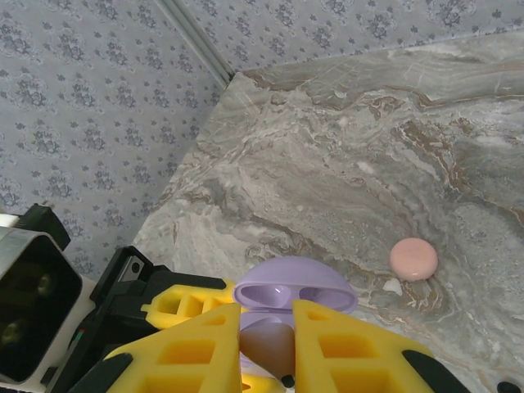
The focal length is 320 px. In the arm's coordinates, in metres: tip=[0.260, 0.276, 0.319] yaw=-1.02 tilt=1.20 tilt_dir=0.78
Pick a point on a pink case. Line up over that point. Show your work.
Pink case: pixel (413, 259)
Spot straight below the gripper: (267, 317)
Gap right in the image ≈ 0.030 m
Gap up in the image ≈ 0.134 m
Image right, in the arm's axes = (cos(yaw), sin(yaw)) = (cos(-1.02), sin(-1.02)) = (0.523, -0.852)
Image up, in the arm's axes = (-sin(yaw), cos(yaw)) = (0.852, 0.523)
Move = gap right · image right + gap up · image up = 0.030 · (0.523, -0.852) + 0.134 · (0.852, 0.523) = (0.130, 0.045) m
New position = tip + move = (0.260, 0.276) + (0.130, 0.045) = (0.390, 0.321) m
Distance to move = √(0.130² + 0.045²) = 0.138 m
Lined up before the move (within 0.02 m)? 0.138 ≥ 0.02, so no
